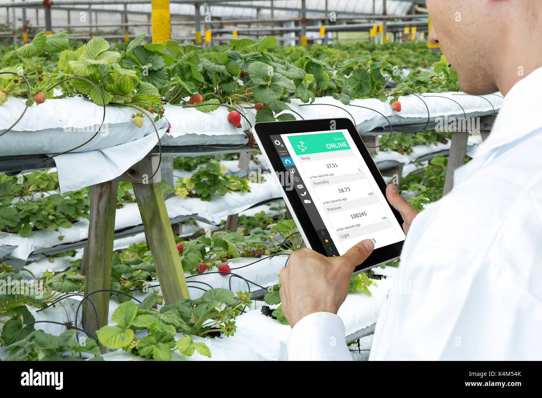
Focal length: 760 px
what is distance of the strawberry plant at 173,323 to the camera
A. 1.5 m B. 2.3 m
A.
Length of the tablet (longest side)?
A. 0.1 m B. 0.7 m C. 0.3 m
C.
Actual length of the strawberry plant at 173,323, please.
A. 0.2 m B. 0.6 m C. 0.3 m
C.
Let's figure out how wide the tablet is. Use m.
0.2 m
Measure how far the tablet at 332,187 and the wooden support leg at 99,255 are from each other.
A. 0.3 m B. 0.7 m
B.
